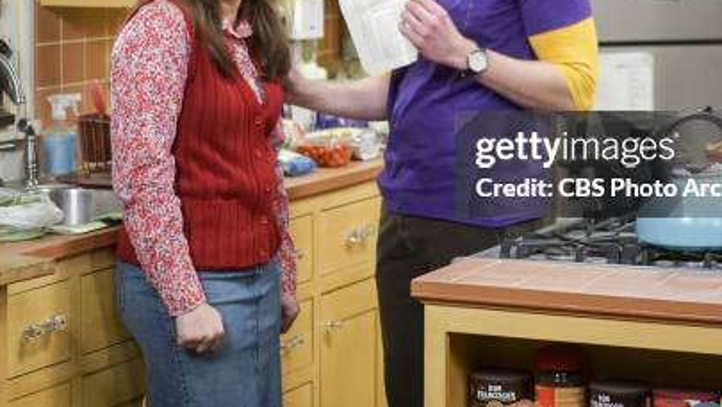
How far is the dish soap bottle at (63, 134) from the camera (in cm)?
412.5
